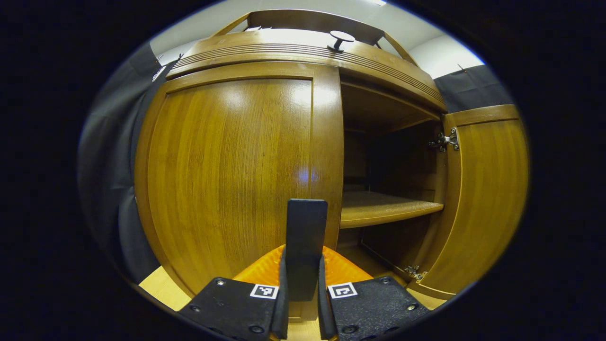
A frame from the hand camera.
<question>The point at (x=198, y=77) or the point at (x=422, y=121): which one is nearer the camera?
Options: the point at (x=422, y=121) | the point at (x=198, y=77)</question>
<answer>the point at (x=198, y=77)</answer>
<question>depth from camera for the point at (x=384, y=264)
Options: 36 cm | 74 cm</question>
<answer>36 cm</answer>
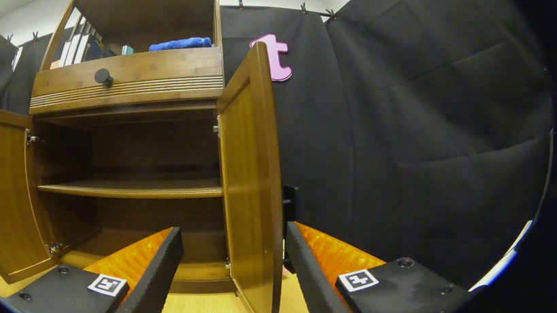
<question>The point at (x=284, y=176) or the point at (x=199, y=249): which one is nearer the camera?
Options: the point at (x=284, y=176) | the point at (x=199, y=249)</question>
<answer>the point at (x=199, y=249)</answer>
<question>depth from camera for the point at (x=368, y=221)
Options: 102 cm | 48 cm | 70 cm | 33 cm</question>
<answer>102 cm</answer>
